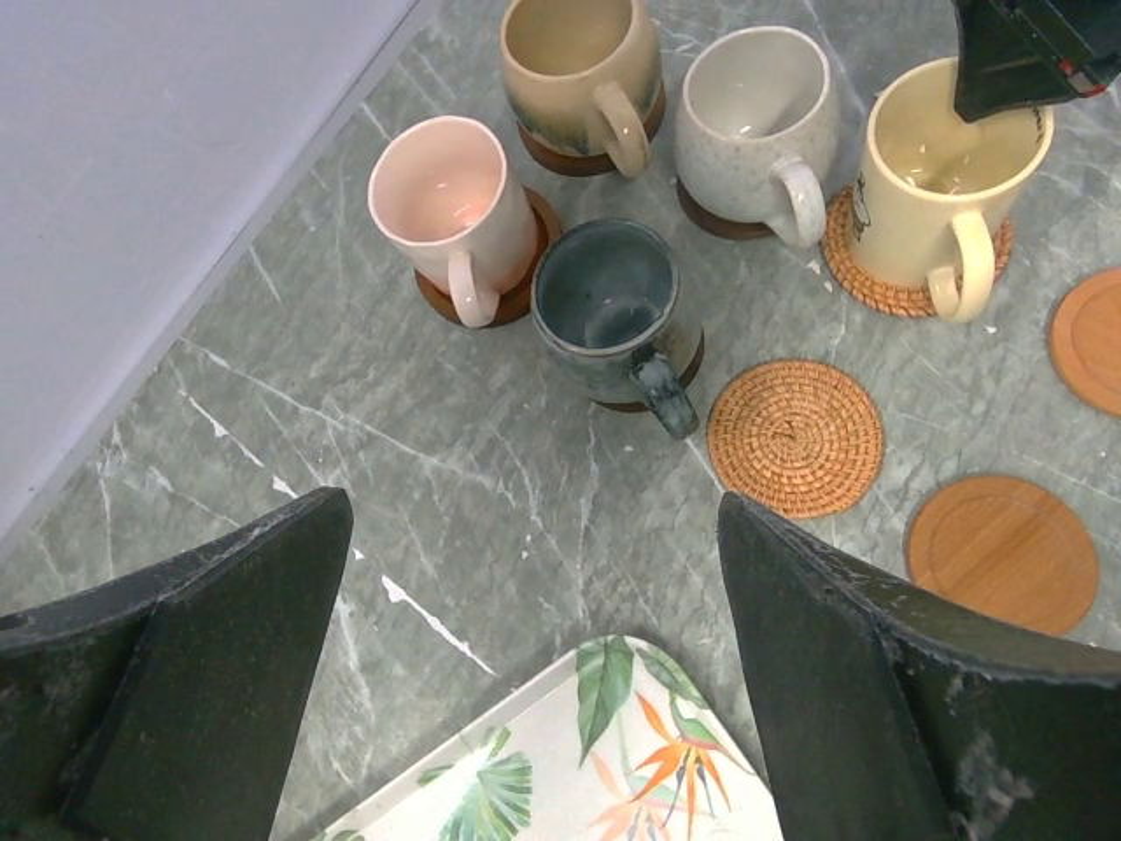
1. If a crop mistakenly cut the woven coaster @ column 796, row 433 out of the photo, which half was kept, right or left?
[a] right [b] left
[b]
2. To hold on to the woven coaster @ column 796, row 433 with a single half-width crop, which side should I cut away, right or left?
[a] left [b] right
[a]
